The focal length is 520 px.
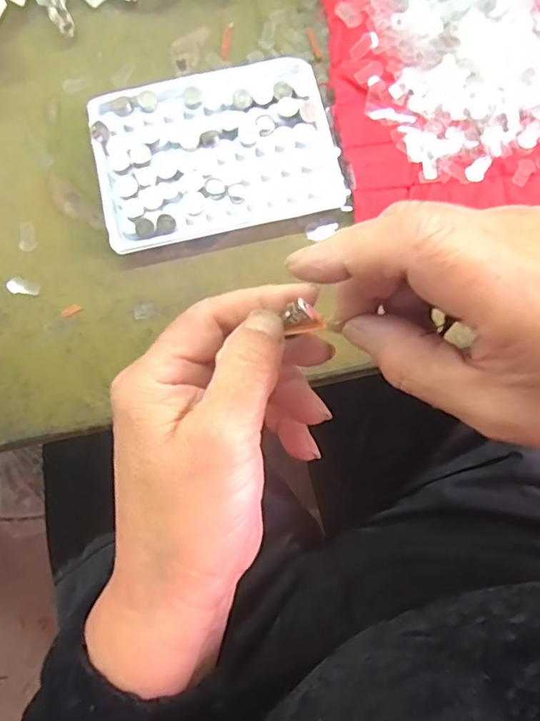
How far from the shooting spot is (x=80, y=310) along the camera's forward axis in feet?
0.94

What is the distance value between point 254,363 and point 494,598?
127 mm

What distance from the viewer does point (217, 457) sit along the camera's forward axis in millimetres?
172

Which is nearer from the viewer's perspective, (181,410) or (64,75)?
(181,410)

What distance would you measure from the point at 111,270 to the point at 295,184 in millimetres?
113

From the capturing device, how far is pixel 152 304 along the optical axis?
289 mm

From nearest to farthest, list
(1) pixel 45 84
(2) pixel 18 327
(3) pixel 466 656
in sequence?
(3) pixel 466 656, (2) pixel 18 327, (1) pixel 45 84

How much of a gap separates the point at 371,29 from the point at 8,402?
0.965 feet

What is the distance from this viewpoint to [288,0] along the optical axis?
12.76 inches

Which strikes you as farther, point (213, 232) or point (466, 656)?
point (213, 232)

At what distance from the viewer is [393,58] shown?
0.996 ft

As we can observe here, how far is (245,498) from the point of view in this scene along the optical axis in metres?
0.18

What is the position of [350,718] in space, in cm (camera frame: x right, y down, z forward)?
(2.4, 10.7, 15.8)

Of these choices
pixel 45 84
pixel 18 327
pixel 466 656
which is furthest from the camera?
pixel 45 84

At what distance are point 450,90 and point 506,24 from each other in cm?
4.9

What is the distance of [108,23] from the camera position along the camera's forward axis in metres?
0.32

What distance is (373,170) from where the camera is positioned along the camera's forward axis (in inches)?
11.54

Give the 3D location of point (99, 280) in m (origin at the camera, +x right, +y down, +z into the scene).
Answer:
(-0.094, -0.044, 0.291)

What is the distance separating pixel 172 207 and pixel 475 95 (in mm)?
185

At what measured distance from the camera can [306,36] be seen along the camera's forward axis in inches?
12.55

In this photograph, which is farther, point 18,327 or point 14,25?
point 14,25

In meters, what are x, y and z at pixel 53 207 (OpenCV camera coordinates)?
(-0.123, -0.087, 0.299)

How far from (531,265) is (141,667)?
177 millimetres
